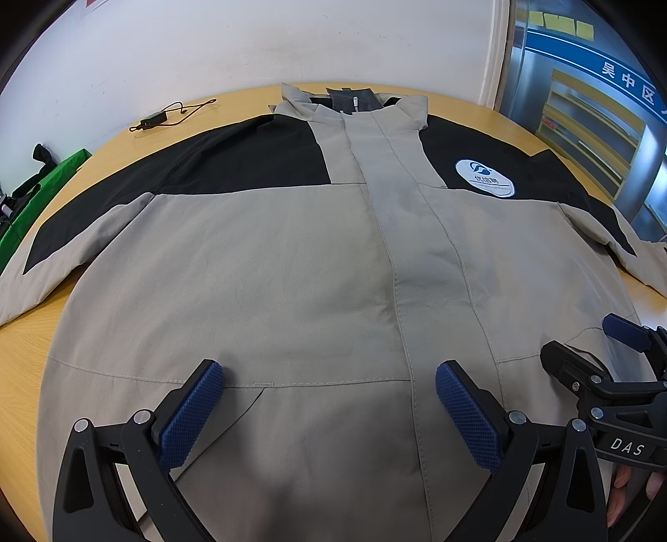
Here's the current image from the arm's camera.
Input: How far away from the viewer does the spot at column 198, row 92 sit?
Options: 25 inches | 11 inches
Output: 25 inches
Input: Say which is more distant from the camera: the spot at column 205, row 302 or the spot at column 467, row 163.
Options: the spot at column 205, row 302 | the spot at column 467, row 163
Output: the spot at column 467, row 163
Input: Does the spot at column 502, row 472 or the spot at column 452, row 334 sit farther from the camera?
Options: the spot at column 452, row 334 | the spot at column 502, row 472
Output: the spot at column 452, row 334
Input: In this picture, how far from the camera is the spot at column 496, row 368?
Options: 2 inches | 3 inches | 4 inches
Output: 4 inches
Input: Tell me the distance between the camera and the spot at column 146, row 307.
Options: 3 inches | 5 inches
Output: 5 inches
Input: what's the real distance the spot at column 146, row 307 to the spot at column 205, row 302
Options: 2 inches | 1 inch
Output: 2 inches
